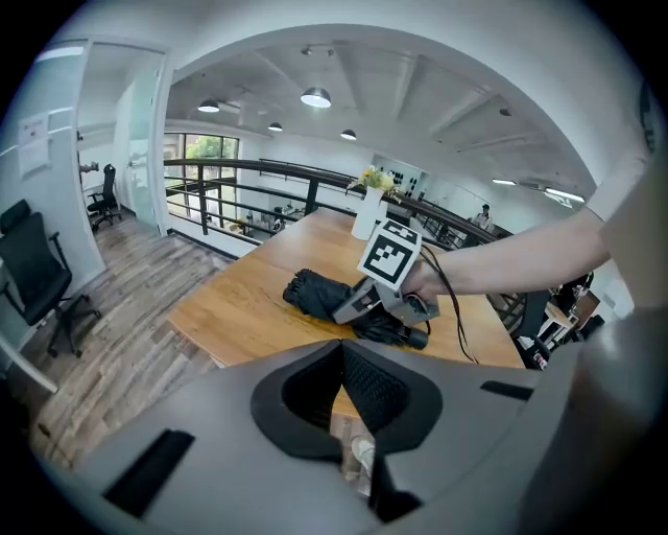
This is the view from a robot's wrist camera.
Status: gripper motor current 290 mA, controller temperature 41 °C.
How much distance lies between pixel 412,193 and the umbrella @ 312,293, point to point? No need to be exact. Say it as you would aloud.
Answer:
eight hundred seventy-two centimetres
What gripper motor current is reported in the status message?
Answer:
290 mA
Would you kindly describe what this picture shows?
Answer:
A wide-angle view from a gripper shows a person's arm reaching over a wooden table with a hand-held device at a dark folded object, in a bright office with a railing, hanging lamps and black office chairs.
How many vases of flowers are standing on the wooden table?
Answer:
One vase
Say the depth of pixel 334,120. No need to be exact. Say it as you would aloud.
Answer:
four hundred seventy-seven centimetres
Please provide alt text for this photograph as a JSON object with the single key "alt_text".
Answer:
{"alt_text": "A hand holds a device with a black-and-white marker cube over a dark folded object on a wooden table, beside a railing in an office."}
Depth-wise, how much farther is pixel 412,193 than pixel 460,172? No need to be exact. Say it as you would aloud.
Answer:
one hundred ninety-five centimetres
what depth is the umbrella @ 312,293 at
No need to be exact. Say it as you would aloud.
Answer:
thirty centimetres
